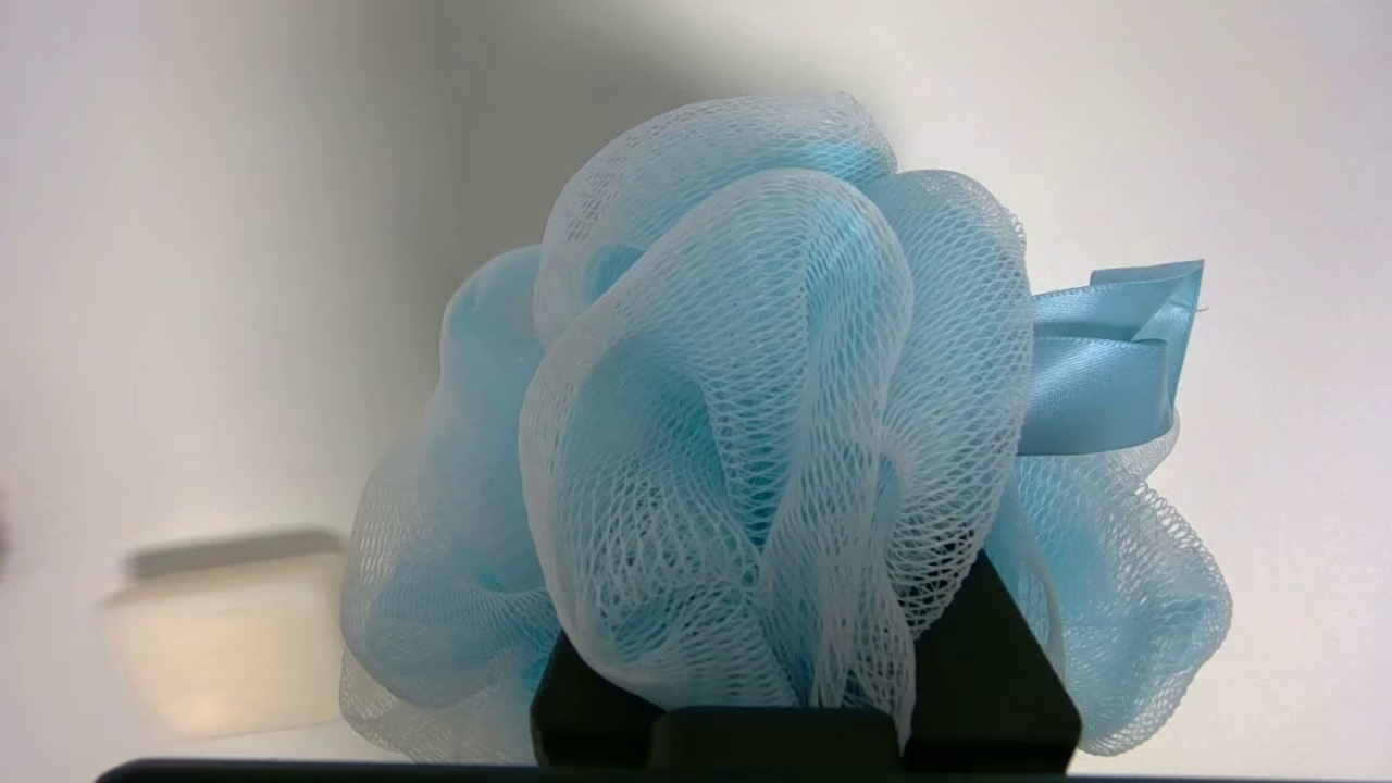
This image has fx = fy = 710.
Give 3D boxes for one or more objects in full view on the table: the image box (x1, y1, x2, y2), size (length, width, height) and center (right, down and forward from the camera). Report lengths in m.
1. cream rectangular block: [105, 554, 343, 738]; [0.105, 0.065, 0.026]; [-0.176, 0.094, 0.268] m

